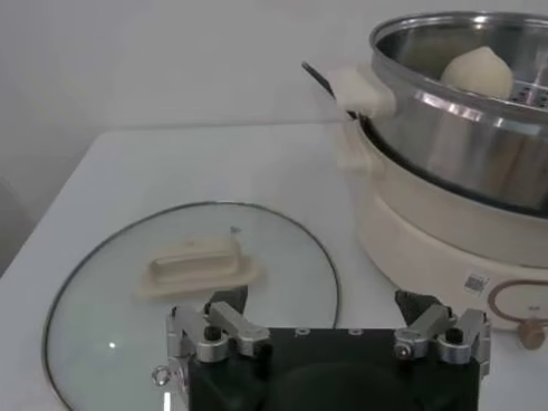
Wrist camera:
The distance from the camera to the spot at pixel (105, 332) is 34.9 centimetres.
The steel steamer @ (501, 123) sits 23.4 centimetres from the camera.
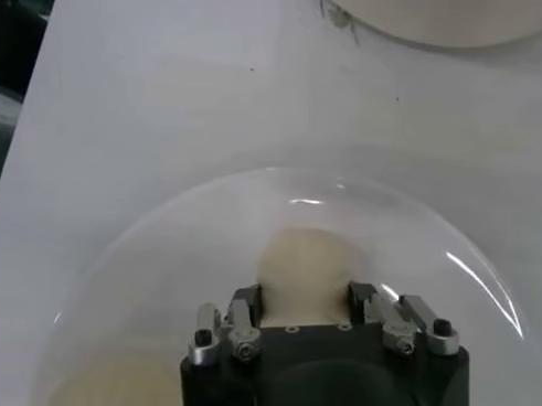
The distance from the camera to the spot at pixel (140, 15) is 27.9 centimetres.
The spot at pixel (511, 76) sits 28.0 centimetres from the camera.
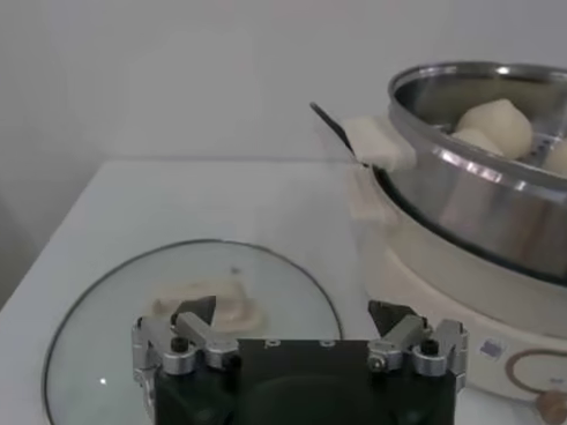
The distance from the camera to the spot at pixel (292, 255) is 48.7 centimetres.
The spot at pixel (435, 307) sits 33.7 centimetres from the camera.
